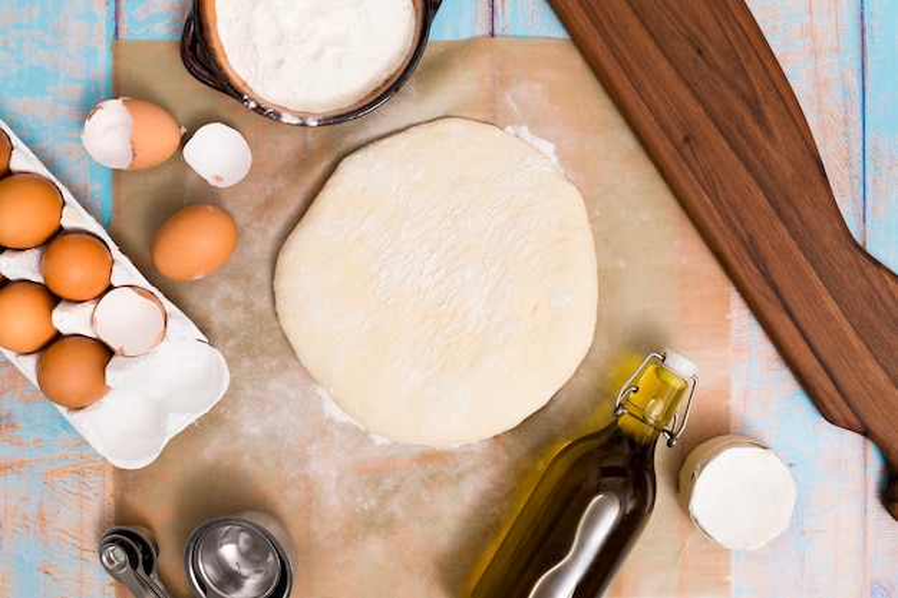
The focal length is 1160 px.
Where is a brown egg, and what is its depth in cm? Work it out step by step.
Pixel: (194, 243)
Edge pixels: (155, 266), (233, 218)
Apparent size = √((233 − 155)² + (266 − 218)²) = 92 px
True size ≈ 5.7 cm
Distance from the camera = focal length × true size / apparent size = 1160 × 5.7 / 92 = 71.9 cm
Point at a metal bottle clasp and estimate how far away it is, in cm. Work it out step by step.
Pixel: (676, 418)
Edge pixels: (630, 377), (684, 426)
Apparent size = √((684 − 630)² + (426 − 377)²) = 73 px
True size ≈ 4.8 cm
Distance from the camera = focal length × true size / apparent size = 1160 × 4.8 / 73 = 76.3 cm
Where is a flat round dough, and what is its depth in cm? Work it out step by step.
Pixel: (441, 284)
Edge pixels: (346, 410), (541, 152)
Apparent size = √((541 − 346)² + (410 − 152)²) = 323 px
True size ≈ 21.2 cm
Distance from the camera = focal length × true size / apparent size = 1160 × 21.2 / 323 = 76.1 cm
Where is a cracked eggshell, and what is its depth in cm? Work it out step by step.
Pixel: (129, 134)
Edge pixels: (82, 131), (180, 138)
Apparent size = √((180 − 82)² + (138 − 131)²) = 98 px
True size ≈ 6.2 cm
Distance from the camera = focal length × true size / apparent size = 1160 × 6.2 / 98 = 73.4 cm
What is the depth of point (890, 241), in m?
0.796
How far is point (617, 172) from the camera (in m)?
0.784
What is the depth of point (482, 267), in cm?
76.1
